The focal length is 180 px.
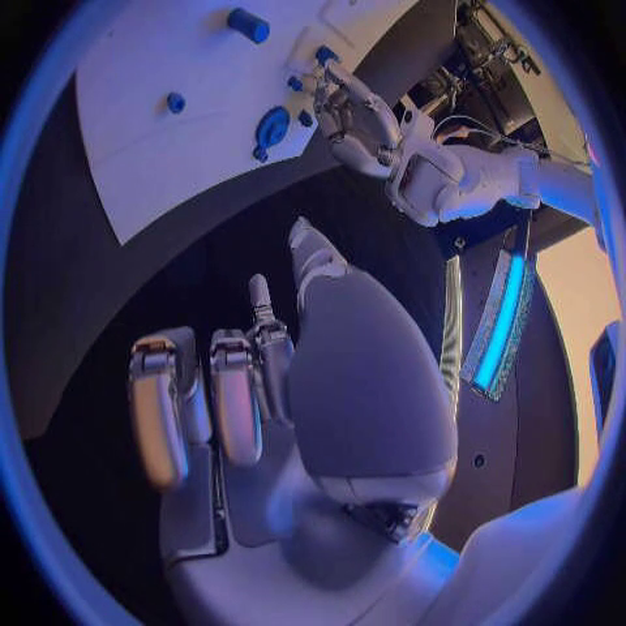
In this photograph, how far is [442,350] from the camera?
1.430 metres

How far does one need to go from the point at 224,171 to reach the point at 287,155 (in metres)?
0.165

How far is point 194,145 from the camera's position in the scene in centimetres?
14.4

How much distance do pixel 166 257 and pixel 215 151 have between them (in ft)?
0.617

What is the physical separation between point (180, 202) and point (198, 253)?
140mm

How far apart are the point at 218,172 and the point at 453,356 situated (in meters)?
1.950

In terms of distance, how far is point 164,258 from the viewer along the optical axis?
26.0 centimetres

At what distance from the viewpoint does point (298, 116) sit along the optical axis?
0.779ft

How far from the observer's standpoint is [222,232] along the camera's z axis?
0.356m

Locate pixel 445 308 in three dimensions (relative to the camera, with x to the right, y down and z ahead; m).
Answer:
(1.586, -0.039, 1.663)

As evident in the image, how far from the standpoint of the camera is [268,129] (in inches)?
8.05

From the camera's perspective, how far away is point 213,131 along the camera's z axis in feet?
0.487

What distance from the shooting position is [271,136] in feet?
0.703

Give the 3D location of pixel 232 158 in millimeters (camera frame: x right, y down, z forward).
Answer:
(-116, -190, 216)

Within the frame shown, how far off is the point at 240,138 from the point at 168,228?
160 mm

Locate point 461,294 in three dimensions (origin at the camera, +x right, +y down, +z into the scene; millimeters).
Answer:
(1815, -177, 1610)

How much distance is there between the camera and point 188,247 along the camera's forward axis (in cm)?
31.2
